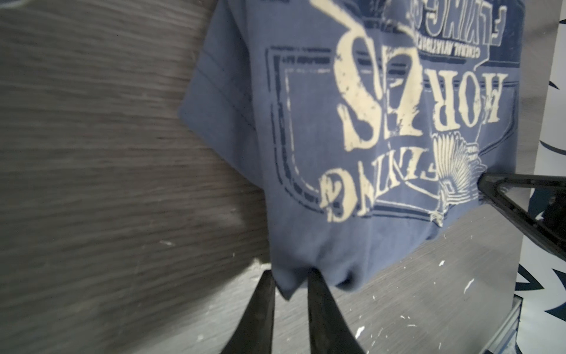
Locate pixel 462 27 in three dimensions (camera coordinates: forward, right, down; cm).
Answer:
(13.8, 12.1, -9.3)

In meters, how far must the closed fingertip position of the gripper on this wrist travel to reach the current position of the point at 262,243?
0.023

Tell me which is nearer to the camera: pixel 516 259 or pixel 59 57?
pixel 59 57

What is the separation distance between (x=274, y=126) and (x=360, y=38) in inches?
1.89

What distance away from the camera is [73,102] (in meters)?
0.064

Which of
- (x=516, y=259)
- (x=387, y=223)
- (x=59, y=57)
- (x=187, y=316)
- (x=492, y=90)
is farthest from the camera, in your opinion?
(x=516, y=259)

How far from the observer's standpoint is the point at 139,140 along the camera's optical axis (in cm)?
7.4

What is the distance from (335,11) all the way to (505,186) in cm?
20.1

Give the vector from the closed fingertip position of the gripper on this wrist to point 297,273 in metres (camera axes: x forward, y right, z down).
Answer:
(-0.003, 0.005, -0.007)

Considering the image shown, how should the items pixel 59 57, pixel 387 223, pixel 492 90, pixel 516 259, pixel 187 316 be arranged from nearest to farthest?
pixel 59 57, pixel 187 316, pixel 387 223, pixel 492 90, pixel 516 259

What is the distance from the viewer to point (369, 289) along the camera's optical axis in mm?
160

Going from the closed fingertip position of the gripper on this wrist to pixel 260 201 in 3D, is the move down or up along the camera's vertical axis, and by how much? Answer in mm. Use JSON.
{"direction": "up", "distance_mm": 36}

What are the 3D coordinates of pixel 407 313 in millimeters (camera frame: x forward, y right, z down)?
(197, 118, 133)

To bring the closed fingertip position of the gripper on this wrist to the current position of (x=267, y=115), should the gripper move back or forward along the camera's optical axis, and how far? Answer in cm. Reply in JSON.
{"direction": "back", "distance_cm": 2.1}

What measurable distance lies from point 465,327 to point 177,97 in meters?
0.447

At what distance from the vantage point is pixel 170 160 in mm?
80

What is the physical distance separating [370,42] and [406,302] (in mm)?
218

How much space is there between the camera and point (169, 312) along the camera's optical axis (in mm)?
86

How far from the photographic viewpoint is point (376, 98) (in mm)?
87

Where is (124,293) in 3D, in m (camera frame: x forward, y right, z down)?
(0.077, -0.064, 0.045)

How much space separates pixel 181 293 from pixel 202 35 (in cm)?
10.3

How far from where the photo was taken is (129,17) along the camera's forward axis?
0.068 metres

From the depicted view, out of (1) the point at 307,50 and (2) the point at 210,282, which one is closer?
(1) the point at 307,50

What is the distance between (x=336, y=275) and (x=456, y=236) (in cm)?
22.7

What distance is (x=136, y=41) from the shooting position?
0.229 feet

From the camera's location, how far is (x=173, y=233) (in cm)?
8.3

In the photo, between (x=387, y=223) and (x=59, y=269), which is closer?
(x=59, y=269)
